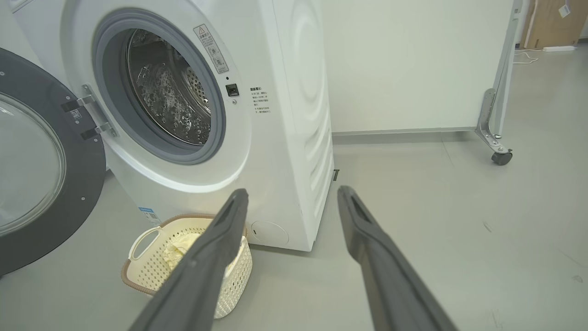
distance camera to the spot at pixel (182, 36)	38.9cm
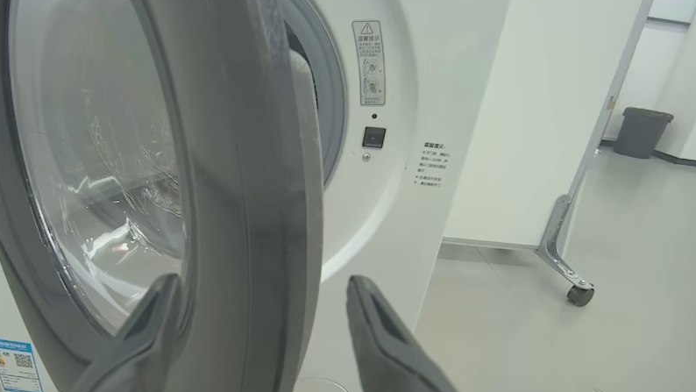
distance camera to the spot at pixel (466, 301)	111.4cm
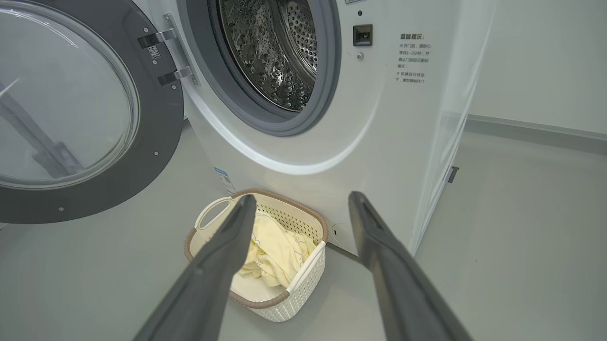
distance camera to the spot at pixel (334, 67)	29.4cm
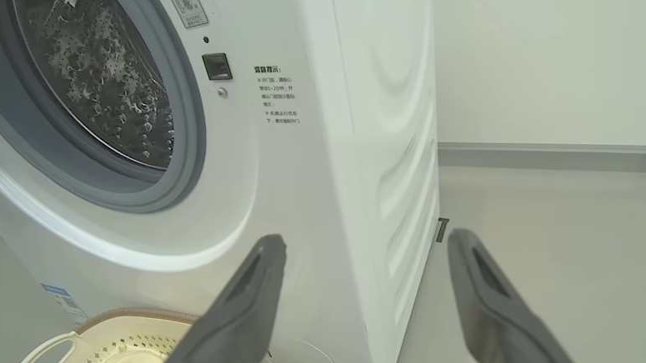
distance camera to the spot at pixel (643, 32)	72.9cm
